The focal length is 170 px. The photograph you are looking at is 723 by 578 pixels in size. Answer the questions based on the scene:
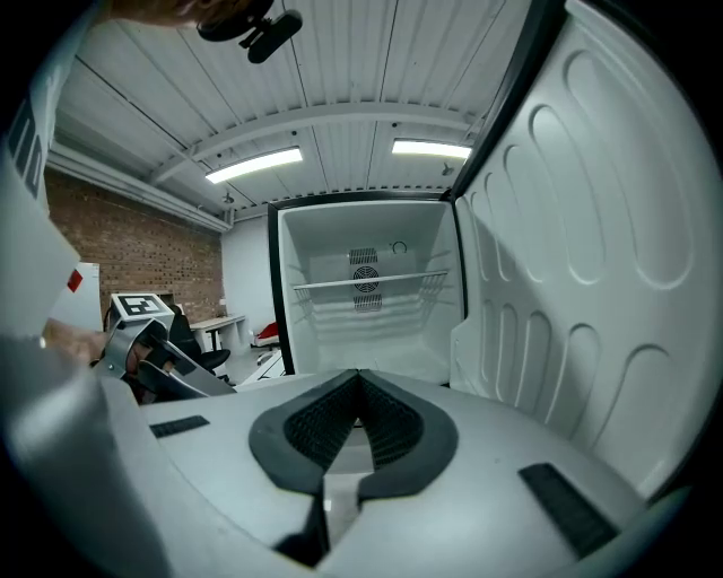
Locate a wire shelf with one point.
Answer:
(375, 280)

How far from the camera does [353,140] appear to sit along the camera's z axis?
1.877 meters

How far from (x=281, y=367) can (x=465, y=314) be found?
67.5 centimetres

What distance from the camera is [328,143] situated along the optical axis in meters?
1.891

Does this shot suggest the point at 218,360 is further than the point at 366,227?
Yes

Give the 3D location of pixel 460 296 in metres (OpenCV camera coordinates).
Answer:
(0.219, 0.024, 0.338)

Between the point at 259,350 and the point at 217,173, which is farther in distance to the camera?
the point at 259,350

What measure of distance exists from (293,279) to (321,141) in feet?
7.930

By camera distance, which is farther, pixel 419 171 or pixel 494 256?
pixel 419 171

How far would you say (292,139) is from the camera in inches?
65.72

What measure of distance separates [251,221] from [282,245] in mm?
3862

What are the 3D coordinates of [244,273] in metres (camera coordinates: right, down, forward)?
(-2.410, -0.246, 3.180)

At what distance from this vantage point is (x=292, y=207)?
0.315m

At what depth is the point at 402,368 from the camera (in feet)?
1.412

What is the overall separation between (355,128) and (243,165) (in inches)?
55.45

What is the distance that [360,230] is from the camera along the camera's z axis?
45.5 centimetres

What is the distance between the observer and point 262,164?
1.577m

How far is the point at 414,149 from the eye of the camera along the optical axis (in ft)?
5.471
